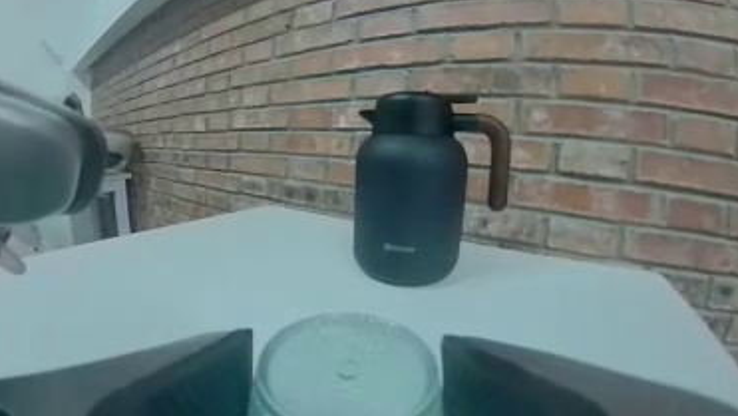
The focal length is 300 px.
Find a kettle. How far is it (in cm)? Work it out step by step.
Pixel: (410, 168)
Endpoints: (428, 282), (436, 93)
Apparent size = √((436 − 428)² + (282 − 93)²) = 189 px
Real size ≈ 20.8 cm
Distance from the camera = focal length × real size ÷ apparent size = 300 × 20.8 ÷ 189 = 33.0 cm
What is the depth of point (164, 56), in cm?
99.0
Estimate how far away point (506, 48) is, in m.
0.424
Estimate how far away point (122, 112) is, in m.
1.295
